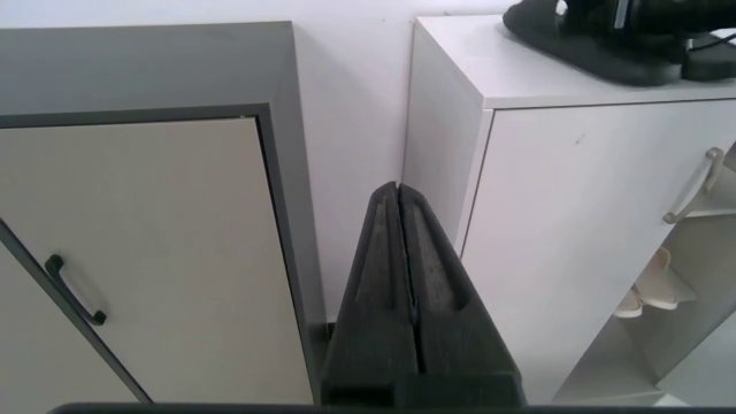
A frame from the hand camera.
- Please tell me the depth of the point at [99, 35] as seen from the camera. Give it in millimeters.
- 394 millimeters
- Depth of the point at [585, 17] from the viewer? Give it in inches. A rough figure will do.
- 13 inches
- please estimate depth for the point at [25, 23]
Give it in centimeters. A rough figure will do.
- 41 centimeters
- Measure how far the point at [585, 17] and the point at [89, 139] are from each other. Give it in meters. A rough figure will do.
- 0.41 meters
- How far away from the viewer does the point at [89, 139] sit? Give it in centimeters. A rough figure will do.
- 25 centimeters
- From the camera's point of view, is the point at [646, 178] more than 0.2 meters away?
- yes
